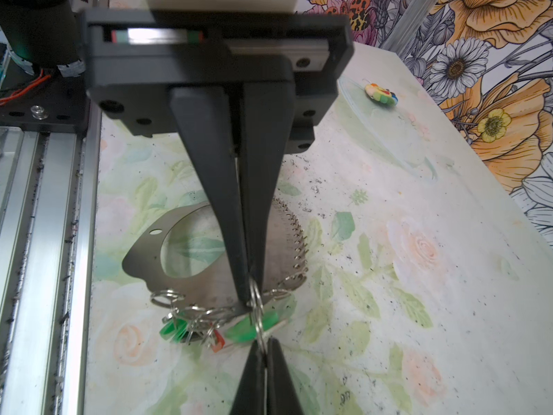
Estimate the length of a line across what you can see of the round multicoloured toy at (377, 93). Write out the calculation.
True size ~ 7.1 cm
Edge pixels: (364, 87), (397, 103)
Size in the image = sqrt((397 - 364)**2 + (103 - 87)**2) = 37 px
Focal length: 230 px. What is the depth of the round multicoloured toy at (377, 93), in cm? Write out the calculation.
Depth = focal length * true size / size in the image = 230 * 7.1 / 37 = 44.1 cm
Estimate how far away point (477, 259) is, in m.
0.345
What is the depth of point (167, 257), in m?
0.208
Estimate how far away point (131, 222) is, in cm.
21.3
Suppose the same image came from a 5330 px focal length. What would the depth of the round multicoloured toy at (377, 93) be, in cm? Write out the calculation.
Depth = focal length * true size / size in the image = 5330 * 7.1 / 37 = 1022.8 cm
